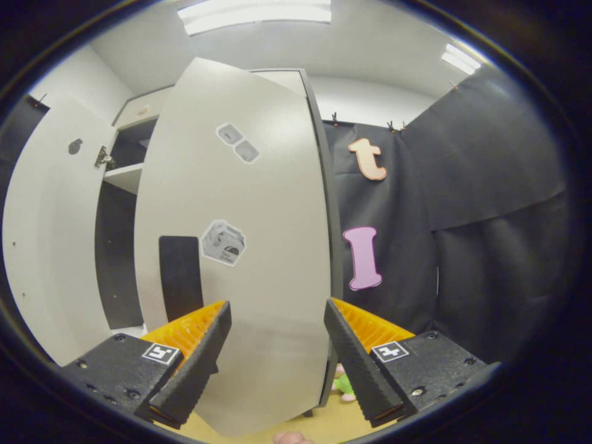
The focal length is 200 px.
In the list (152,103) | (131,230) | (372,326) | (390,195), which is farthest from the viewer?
(390,195)

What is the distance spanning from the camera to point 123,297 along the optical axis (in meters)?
0.33

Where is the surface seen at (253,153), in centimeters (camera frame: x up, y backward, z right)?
(11.4, -27.0, -6.1)

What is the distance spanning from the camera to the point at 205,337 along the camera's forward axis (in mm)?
90

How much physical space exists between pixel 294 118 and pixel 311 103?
8.3cm

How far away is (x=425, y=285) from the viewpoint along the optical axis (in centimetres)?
81.1

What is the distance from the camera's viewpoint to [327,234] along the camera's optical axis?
11.60 inches

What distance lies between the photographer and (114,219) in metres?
0.34

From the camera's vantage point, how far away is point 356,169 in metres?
0.93

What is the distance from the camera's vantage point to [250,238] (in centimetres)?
24.8

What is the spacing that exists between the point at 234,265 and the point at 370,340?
19.0cm

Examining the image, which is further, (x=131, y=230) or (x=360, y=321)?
(x=131, y=230)

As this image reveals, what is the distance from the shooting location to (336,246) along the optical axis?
297mm

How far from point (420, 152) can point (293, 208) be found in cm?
102.1

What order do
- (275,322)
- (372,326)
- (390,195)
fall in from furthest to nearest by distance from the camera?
(390,195) > (275,322) > (372,326)

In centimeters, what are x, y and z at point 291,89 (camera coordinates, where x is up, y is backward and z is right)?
(33.8, -34.8, 0.3)

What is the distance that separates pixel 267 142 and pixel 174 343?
11.97 inches

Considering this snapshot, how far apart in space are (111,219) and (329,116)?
1.20 m

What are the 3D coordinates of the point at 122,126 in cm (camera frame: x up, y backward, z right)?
(28.4, -29.1, -42.4)

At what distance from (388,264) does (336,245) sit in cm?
68.1

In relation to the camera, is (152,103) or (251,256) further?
(152,103)

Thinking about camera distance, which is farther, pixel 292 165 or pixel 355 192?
pixel 355 192

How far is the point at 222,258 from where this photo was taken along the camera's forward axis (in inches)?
9.00
